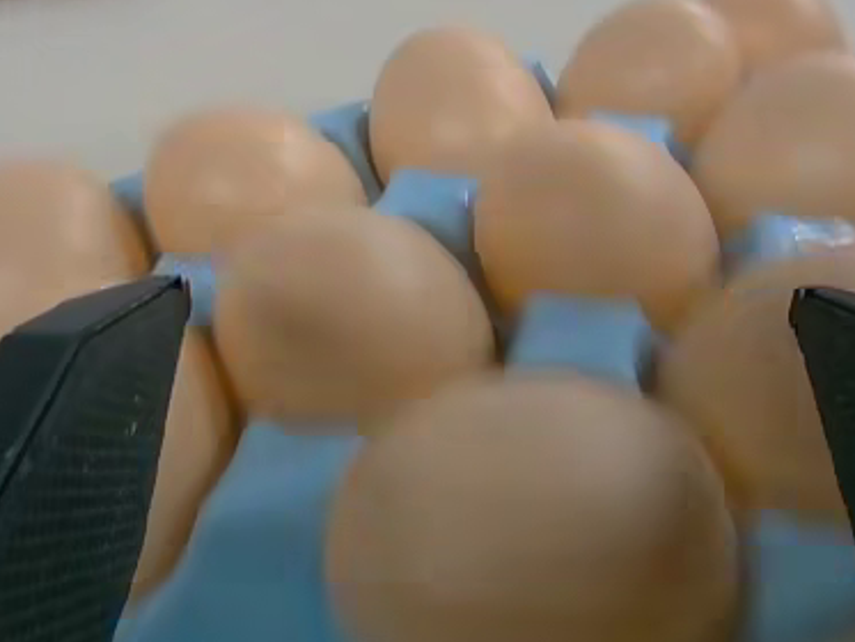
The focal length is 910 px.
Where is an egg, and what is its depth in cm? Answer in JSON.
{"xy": [530, 544], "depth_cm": 9.0}
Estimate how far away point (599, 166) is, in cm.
14.9
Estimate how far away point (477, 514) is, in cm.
9.3
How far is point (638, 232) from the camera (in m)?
0.145
